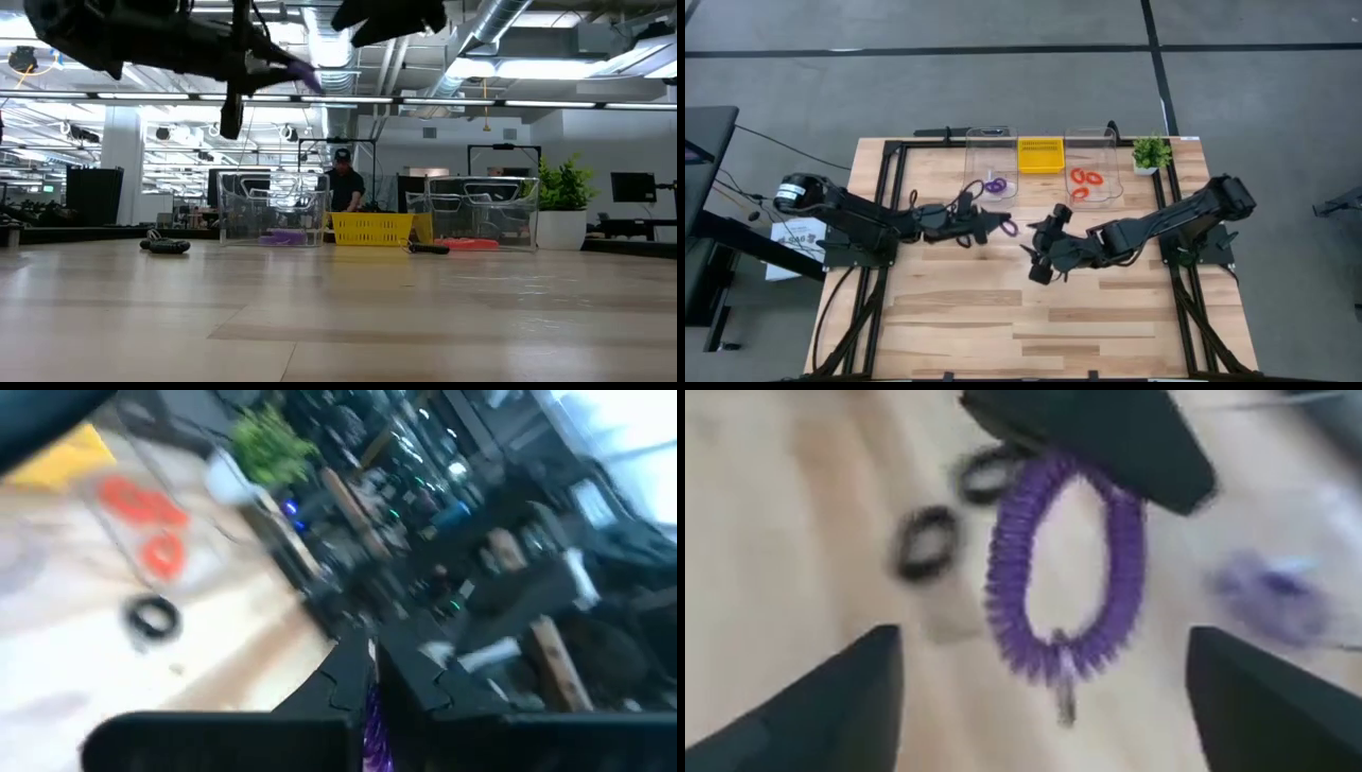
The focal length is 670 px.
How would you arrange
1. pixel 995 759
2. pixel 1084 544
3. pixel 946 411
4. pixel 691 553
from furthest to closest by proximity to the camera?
pixel 946 411 > pixel 1084 544 > pixel 691 553 > pixel 995 759

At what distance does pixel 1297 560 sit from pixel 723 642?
352 mm

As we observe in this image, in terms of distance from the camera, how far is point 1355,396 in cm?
54.7

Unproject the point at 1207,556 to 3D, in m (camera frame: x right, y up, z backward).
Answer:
(0.117, 0.016, -0.434)

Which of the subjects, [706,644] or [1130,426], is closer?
[1130,426]

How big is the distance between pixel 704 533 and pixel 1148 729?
26.4 centimetres

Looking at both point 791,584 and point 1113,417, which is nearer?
point 1113,417

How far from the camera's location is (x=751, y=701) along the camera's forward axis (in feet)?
1.046

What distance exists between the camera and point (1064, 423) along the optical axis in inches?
5.61

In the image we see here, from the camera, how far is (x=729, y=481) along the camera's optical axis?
0.392 m

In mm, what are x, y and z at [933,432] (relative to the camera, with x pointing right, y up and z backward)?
(-62, 102, -451)

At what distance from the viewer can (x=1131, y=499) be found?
0.148 meters

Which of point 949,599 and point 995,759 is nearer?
point 995,759

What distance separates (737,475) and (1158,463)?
327mm

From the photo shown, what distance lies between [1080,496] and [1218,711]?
352 millimetres

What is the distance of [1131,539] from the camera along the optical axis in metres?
0.151

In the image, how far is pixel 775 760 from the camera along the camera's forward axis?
2.51 inches

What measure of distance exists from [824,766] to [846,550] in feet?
1.061

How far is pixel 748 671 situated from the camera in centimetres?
32.6

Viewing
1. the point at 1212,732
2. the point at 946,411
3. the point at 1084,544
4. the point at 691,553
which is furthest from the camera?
the point at 946,411

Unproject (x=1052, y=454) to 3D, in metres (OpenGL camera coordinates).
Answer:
(0.007, 0.028, -0.148)

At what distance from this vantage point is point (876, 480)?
416 millimetres
